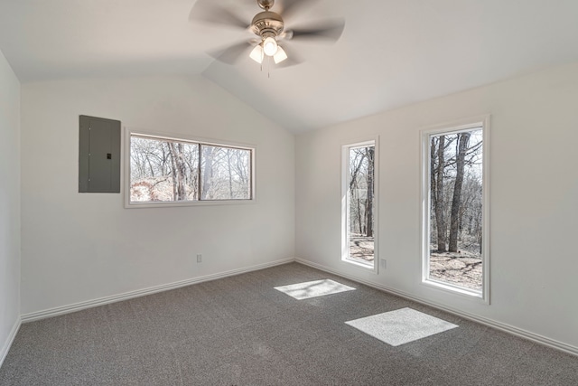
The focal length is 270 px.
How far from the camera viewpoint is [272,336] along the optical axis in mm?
2502

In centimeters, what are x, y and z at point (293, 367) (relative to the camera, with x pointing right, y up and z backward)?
(3, -133, -207)

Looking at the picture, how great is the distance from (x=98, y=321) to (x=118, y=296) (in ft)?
1.76

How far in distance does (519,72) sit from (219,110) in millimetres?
3585

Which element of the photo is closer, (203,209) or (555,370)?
(555,370)

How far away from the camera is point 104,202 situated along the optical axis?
3217mm

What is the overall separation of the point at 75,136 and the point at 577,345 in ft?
16.9

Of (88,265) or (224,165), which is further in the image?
(224,165)

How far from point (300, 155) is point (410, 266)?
260cm

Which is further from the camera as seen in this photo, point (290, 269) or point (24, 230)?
point (290, 269)

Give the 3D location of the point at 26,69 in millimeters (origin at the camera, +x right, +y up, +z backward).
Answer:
(-2401, 1132, -2496)

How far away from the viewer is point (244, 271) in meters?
4.43

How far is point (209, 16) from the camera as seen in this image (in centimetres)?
222

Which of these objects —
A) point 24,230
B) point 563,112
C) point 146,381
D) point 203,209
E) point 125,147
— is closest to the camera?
point 146,381

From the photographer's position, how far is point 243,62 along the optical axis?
3316 millimetres

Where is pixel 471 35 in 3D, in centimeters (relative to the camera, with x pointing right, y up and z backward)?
(149, 128, -222)

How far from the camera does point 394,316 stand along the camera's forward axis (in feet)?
9.47

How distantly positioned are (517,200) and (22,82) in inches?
195

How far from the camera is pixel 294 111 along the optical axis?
14.0 feet

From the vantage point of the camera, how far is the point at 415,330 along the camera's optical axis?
103 inches

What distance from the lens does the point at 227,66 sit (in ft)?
11.6

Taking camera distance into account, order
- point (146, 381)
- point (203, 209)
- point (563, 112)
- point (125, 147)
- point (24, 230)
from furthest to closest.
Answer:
point (203, 209) > point (125, 147) > point (24, 230) > point (563, 112) > point (146, 381)

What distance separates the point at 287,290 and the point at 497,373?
2.26m
